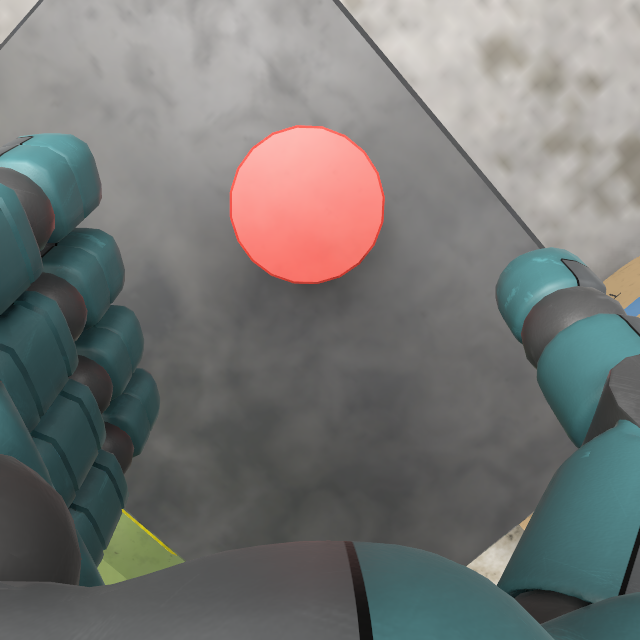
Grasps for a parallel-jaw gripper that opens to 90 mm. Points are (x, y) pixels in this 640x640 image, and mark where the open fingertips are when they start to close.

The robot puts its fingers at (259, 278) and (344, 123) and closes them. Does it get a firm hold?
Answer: Yes

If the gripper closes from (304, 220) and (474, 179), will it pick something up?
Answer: No

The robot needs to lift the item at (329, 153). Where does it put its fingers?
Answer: [[229, 243], [388, 170]]

